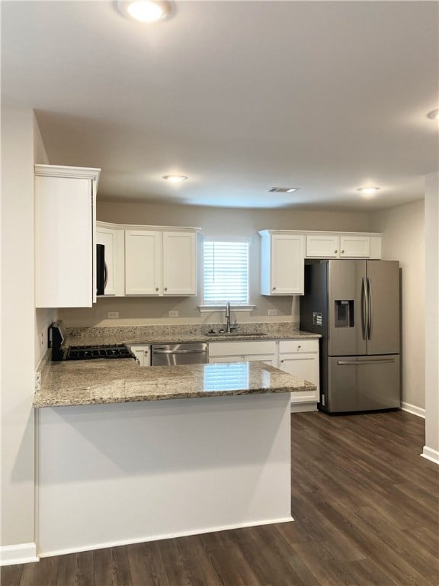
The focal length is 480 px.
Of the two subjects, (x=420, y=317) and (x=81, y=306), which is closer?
(x=81, y=306)

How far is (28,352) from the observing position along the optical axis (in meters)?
2.65

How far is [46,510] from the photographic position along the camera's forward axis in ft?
8.86

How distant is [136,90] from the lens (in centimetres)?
244

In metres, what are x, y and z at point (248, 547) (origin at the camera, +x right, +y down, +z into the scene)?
(0.17, 1.46, 2.75)

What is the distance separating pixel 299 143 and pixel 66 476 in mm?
2626

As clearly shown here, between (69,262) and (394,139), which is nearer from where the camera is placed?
(69,262)

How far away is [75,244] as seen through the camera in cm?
280

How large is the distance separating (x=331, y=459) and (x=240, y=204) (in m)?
3.11

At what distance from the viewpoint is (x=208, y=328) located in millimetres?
6109

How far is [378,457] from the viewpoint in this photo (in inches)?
166

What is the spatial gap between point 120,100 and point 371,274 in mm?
4036

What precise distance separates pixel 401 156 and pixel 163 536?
318cm

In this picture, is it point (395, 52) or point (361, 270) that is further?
point (361, 270)

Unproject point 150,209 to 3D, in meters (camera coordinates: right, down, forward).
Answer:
(-0.85, -1.03, 5.88)

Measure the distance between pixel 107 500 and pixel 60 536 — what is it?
1.01ft

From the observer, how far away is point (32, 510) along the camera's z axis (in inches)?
105

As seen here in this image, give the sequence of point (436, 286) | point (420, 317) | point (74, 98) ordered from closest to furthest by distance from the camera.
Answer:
point (74, 98) → point (436, 286) → point (420, 317)

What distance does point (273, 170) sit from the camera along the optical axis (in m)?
4.11

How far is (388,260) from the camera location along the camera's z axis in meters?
6.11

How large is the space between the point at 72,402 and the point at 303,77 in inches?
78.1

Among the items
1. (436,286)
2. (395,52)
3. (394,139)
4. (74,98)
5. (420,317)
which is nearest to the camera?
(395,52)

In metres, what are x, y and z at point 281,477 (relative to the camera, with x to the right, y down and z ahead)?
(0.40, 1.18, 3.07)
